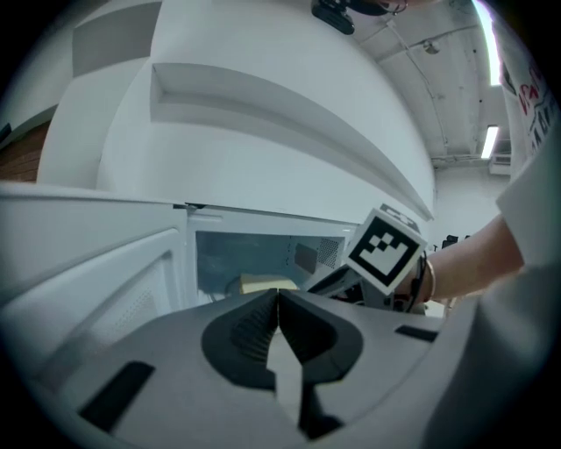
What's the distance from my viewpoint to the bread at 263,282? Reply in plain English.

Maybe 30.1 centimeters.

Which is closest to the camera between the spot at 401,190 and the spot at 240,117? Reply in plain English.

The spot at 240,117, by the look of it.

What is the Euclidean distance between the spot at 401,190 and the bread at 263,282? Reply in plain English.

approx 182.9 centimeters

i need the depth for the spot at 240,259
Reply in plain English.

43.6 centimeters, roughly.

Could you estimate how far the spot at 167,188 is from the camera? Reply in plain English.

Maybe 36.9 centimeters.

